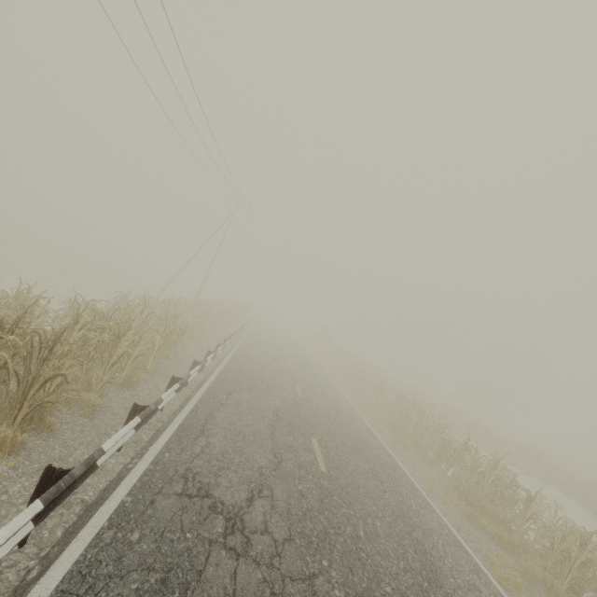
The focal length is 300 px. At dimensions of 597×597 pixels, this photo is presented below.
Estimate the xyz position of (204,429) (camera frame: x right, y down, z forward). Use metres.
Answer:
(-2.15, 3.00, 6.84)

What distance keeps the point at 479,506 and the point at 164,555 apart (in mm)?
10939

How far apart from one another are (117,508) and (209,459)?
199cm

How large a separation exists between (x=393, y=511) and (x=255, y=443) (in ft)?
11.5

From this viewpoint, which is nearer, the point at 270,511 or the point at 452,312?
the point at 270,511

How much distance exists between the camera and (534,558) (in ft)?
25.7

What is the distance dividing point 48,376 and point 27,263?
20870mm

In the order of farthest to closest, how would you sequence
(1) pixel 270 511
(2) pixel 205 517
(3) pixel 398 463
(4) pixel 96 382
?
(3) pixel 398 463 > (4) pixel 96 382 > (1) pixel 270 511 > (2) pixel 205 517

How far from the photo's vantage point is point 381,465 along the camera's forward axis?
9344 millimetres

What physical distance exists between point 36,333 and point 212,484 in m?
3.68

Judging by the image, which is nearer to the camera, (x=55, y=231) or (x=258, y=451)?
(x=258, y=451)

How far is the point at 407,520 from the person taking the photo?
674 centimetres

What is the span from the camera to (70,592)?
284cm

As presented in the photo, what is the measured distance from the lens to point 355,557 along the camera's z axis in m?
4.80

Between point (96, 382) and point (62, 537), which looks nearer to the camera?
point (62, 537)

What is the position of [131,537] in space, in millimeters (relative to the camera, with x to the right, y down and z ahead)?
(-2021, 2888, 3604)

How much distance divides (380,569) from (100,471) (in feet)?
15.3

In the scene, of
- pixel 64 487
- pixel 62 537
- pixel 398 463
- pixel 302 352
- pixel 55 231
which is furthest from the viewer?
pixel 55 231

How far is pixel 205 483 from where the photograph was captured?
16.6ft
